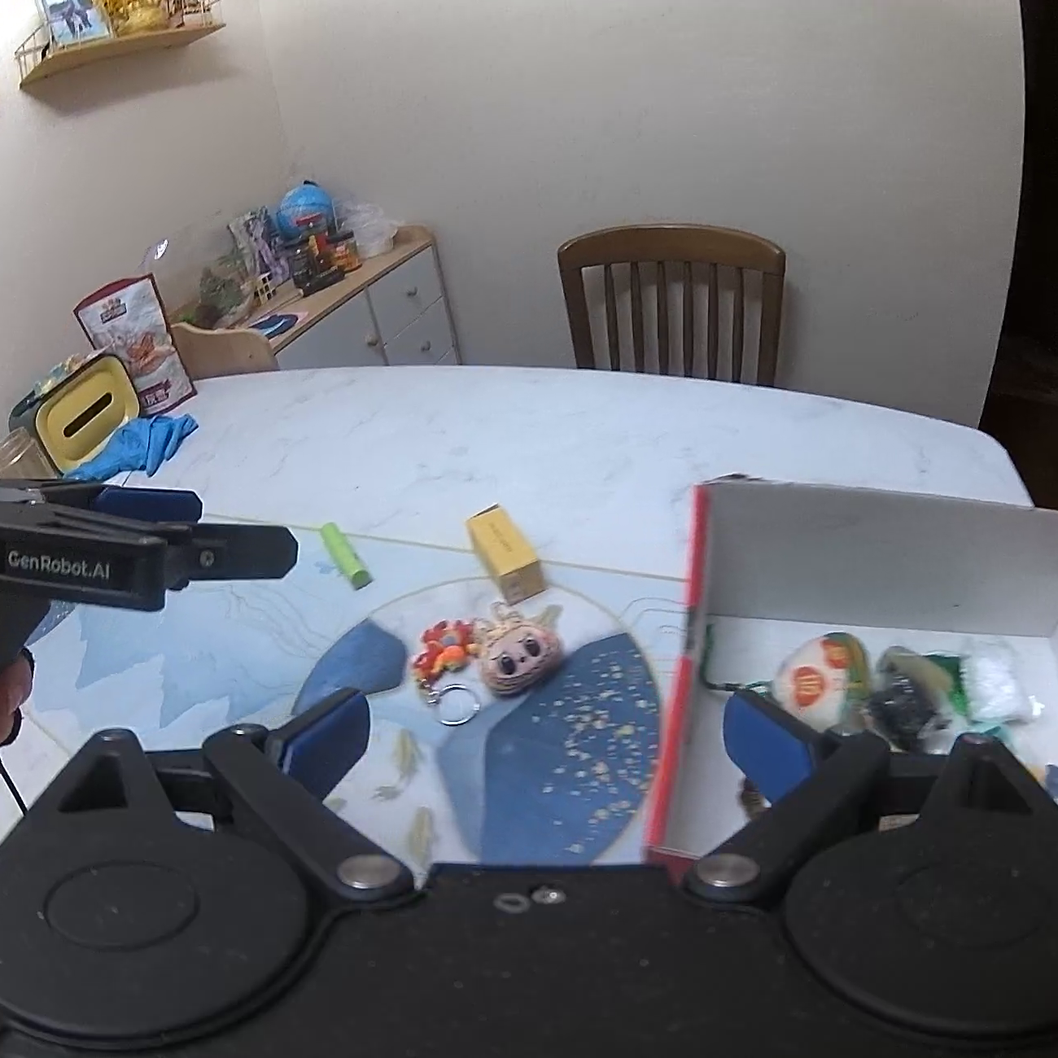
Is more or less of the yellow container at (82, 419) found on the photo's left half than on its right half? More.
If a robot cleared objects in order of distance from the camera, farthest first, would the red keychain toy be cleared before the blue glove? No.
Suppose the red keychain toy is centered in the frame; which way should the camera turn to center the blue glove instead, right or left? Left.
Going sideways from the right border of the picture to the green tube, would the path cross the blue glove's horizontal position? No.
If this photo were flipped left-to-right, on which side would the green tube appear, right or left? Right.
